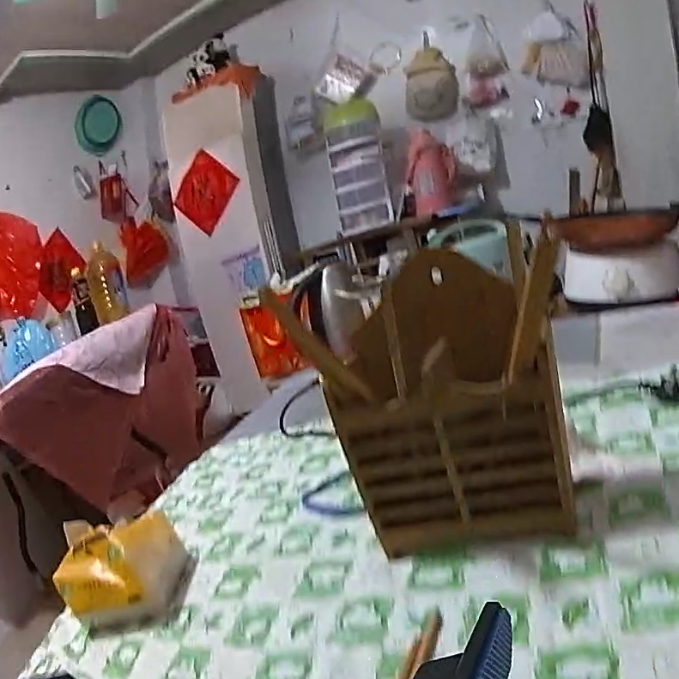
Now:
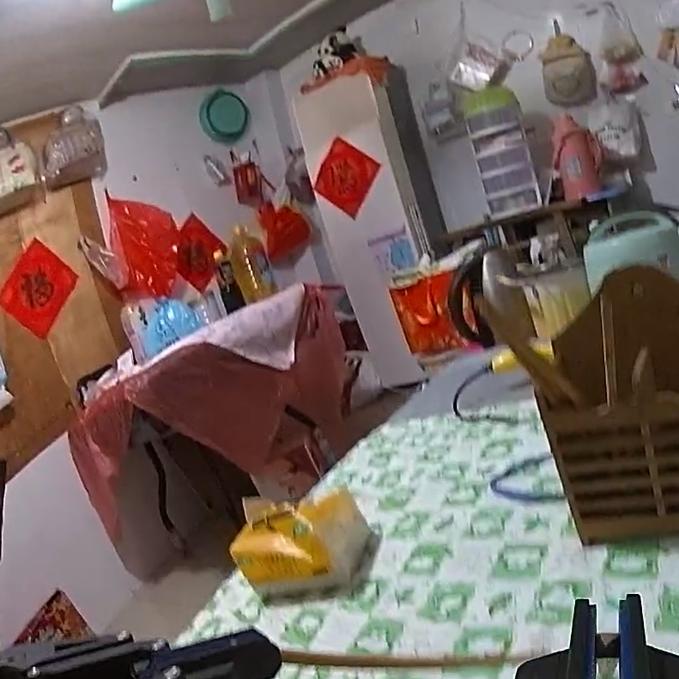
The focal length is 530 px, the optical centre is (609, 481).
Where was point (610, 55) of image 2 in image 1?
[474, 69]
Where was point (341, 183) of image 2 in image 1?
[200, 198]
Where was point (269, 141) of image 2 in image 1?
[137, 152]
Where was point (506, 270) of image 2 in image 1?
[344, 283]
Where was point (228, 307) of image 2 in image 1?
[83, 328]
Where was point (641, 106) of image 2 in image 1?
[500, 121]
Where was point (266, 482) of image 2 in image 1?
[118, 515]
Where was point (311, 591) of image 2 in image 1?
[130, 621]
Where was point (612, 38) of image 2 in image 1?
[478, 51]
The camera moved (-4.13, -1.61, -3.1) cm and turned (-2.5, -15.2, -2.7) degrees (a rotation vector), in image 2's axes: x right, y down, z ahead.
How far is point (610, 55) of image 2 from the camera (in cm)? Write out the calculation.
Match in image 1: (474, 69)
Lens distortion: too large to triangulate
Depth by eye ≈ 182.6 cm
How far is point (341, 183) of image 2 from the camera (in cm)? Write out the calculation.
Match in image 1: (200, 198)
Lens distortion: too large to triangulate
Depth by eye ≈ 203.6 cm
